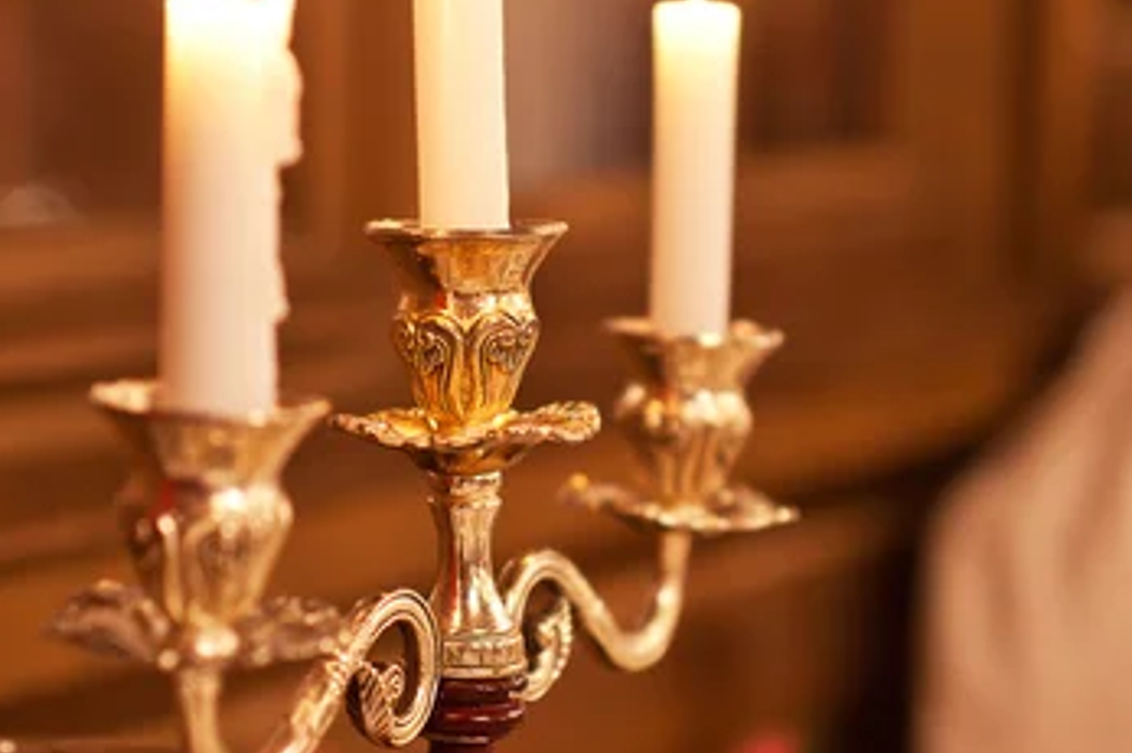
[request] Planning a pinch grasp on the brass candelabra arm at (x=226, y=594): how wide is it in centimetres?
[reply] 6.2 cm.
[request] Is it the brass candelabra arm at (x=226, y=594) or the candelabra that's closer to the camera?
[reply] The brass candelabra arm.
